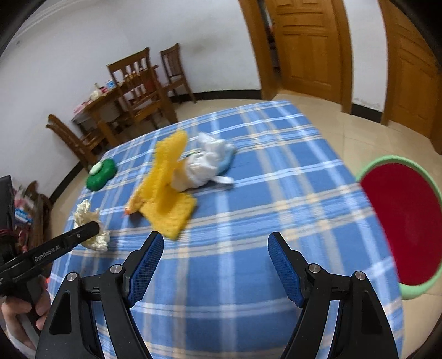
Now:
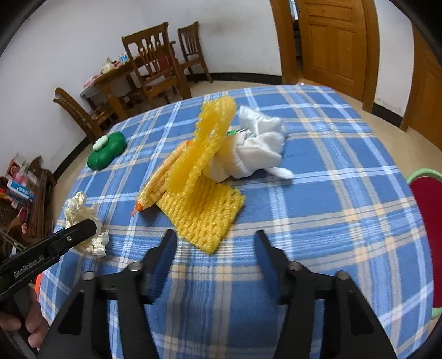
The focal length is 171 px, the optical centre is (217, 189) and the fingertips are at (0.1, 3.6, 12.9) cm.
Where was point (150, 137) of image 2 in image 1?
[136, 162]
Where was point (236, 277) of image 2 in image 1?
[191, 254]
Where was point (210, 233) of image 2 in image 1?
[172, 226]
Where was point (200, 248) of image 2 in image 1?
[166, 236]
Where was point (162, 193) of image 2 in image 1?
[143, 202]
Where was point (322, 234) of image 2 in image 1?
[255, 221]
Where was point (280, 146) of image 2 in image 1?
[215, 161]
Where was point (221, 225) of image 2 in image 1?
[179, 220]
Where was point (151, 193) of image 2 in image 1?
[135, 203]
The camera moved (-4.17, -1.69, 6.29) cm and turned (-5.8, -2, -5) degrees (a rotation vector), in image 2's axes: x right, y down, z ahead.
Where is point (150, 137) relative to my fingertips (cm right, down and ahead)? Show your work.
In image 1: (136, 162)
Lens distortion: small
With the camera's turn undone = (136, 162) rotated by (5.8, 2, 5) degrees = (145, 138)
Parallax in x = 145 - 150 = -5 px, too small to triangulate
Depth by eye ~ 27.9 cm
Right of the camera ~ -12.0 cm
Down from the camera ~ -9.3 cm
Offset = (right, down, depth) - fingertips = (-12.0, -9.3, 27.9) - (0.1, 3.6, 12.9) = (-12.1, -12.9, 15.0) cm
Between the fingers? no
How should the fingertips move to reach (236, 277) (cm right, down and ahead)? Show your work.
In image 1: (191, 254)
Lens distortion: large, but it mostly cancels out here
With the camera's turn undone = (191, 254) rotated by (5.8, 2, 5) degrees = (193, 232)
Parallax in y = 232 - 277 = -45 px
Pixels from centre = 232 - 189 = 43 px
Depth = (focal length * move down - pixels from centre * move ahead) / parallax = (171 * (-1.69) - 43 * 6.29) / (-45) = (-288.99 - 270.47) / (-45) = -559.46 / (-45) = 12.4 cm
Right of the camera ~ 1.5 cm
Down from the camera ~ 7.1 cm
Offset = (right, down, depth) - fingertips = (1.5, 7.1, 12.4) - (0.1, 3.6, 12.9) = (1.4, 3.5, -0.5) cm
Between the fingers? no
